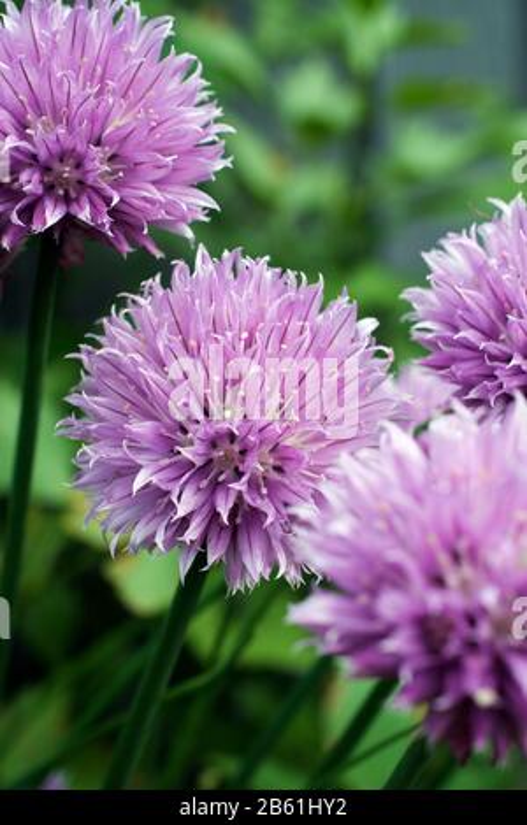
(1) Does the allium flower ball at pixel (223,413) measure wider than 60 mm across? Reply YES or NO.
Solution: NO
